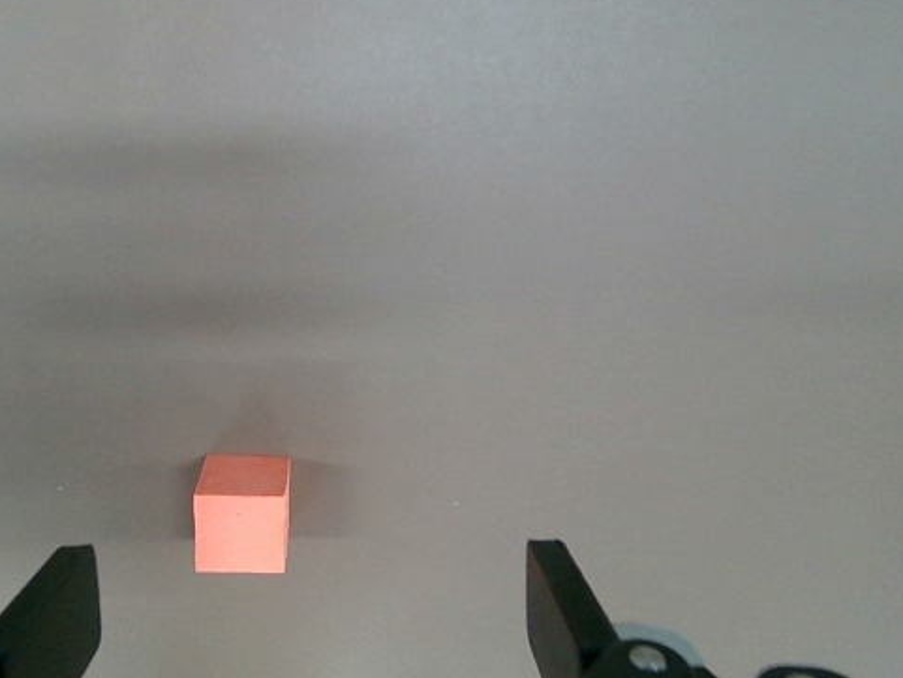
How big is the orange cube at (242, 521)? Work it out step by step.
Actual size ≈ 8.0 cm
Endpoints: (242, 455), (242, 571)
Size in pixels = 571 - 455 = 116 px
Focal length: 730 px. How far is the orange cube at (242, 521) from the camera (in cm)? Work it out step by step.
Distance from the camera = focal length * actual size / size in pixels = 730 * 8.0 / 116 = 50.3 cm
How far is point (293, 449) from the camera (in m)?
0.541
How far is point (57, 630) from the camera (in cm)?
12.9
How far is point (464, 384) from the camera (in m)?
0.532
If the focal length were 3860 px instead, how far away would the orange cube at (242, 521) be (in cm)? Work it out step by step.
Distance from the camera = focal length * actual size / size in pixels = 3860 * 8.0 / 116 = 266.2 cm
